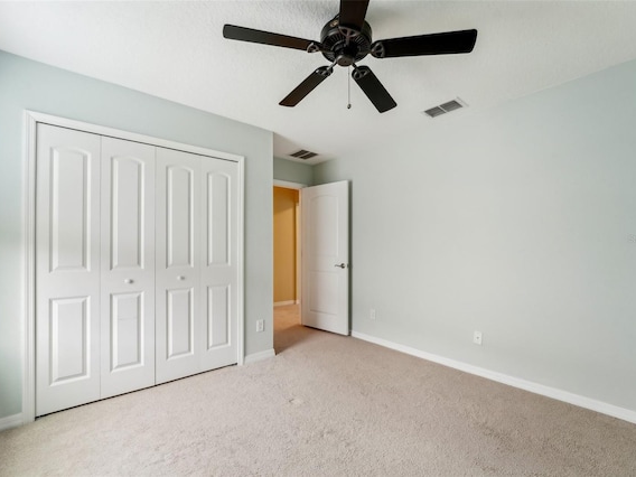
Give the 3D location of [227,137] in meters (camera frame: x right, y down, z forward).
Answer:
(-0.89, -1.00, 3.04)

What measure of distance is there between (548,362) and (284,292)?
14.6 feet

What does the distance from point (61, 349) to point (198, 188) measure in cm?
158

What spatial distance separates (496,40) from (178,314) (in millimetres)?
3077

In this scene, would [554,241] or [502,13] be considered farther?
[554,241]

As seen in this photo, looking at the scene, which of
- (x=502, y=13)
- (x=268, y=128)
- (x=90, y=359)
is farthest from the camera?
(x=268, y=128)

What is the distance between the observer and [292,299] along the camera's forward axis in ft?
20.9

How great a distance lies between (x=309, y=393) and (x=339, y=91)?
2444 millimetres

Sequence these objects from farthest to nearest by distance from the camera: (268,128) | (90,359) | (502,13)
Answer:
(268,128) > (90,359) > (502,13)

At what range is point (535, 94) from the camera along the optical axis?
2.63 metres

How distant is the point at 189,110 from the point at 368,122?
5.68ft

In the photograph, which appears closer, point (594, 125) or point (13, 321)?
point (13, 321)

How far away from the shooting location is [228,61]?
2.12 metres

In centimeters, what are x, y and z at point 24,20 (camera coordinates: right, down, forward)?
(-168, -125, 174)

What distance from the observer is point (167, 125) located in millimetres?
2665

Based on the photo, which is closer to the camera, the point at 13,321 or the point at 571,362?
the point at 13,321

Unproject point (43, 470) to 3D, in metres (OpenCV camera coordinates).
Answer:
(-1.45, 1.22, 1.61)

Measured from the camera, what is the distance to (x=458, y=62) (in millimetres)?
2173

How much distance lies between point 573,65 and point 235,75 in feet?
7.96

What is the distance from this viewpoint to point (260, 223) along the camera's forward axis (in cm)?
328

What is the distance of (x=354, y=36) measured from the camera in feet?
5.06

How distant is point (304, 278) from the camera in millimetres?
4590

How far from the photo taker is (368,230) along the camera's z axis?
3962 mm
